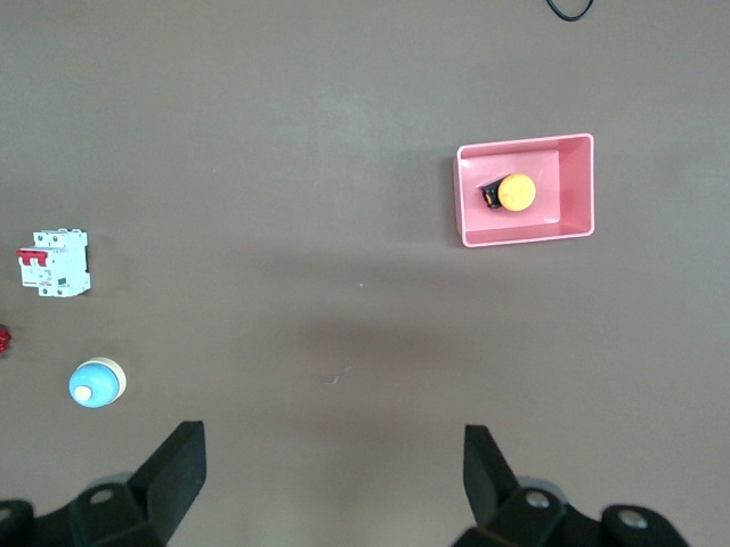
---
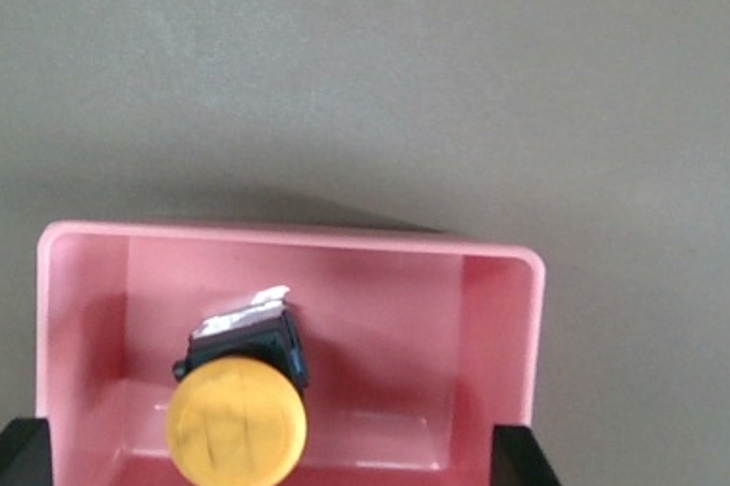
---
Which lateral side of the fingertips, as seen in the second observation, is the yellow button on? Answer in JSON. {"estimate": "left"}
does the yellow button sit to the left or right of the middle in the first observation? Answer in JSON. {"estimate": "right"}
